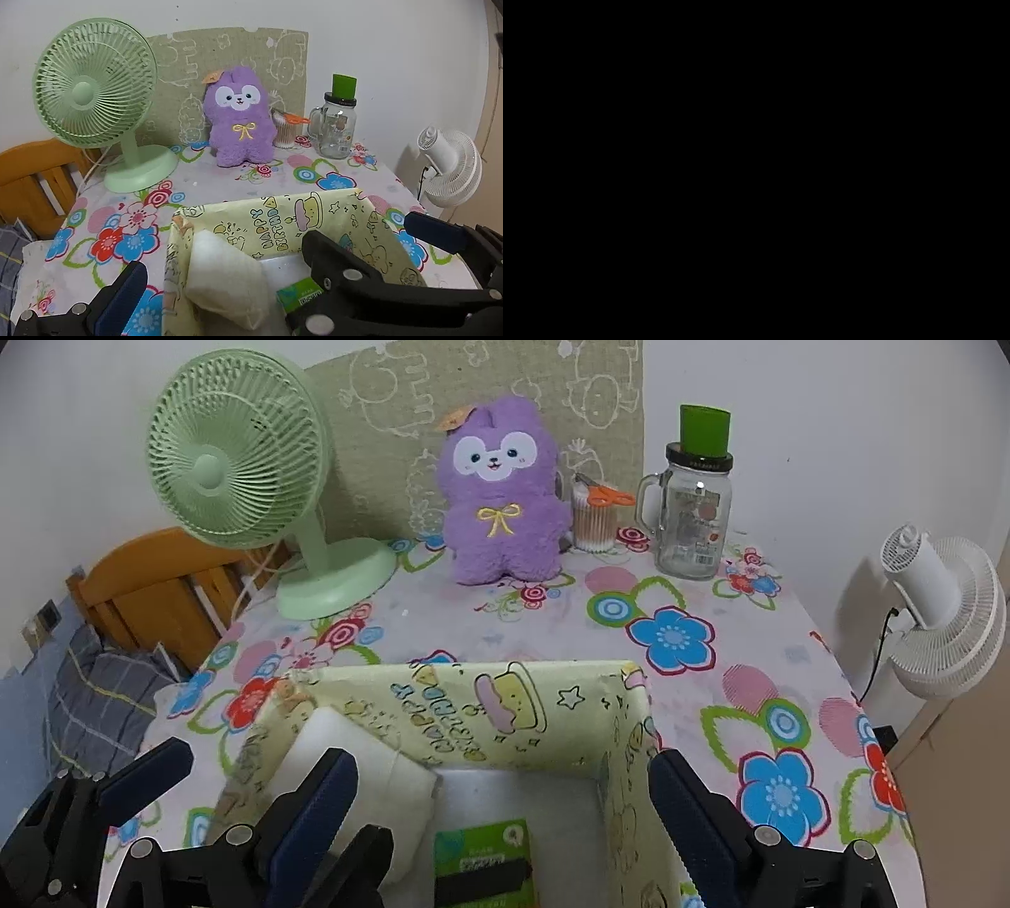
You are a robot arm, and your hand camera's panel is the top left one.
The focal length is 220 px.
(1) Which has the lower depth value, the yellow paper-lined box at column 177, row 272 or the green desk fan at column 93, row 84? Answer in a sentence.
Solution: It's the yellow paper-lined box.
(2) Camera-to-white soft packet at column 223, row 279 range (centimeters)? Tell me briefly.
Solution: Somewhere near 17.0 cm.
(3) How broad is the purple plush at column 240, row 120 (centimeters)? Tell me briefly.
Solution: Probably around 12.8 cm.
(4) Estimate depth: the purple plush at column 240, row 120. [centimeters] Tell me briefly.
Solution: About 39.5 cm.
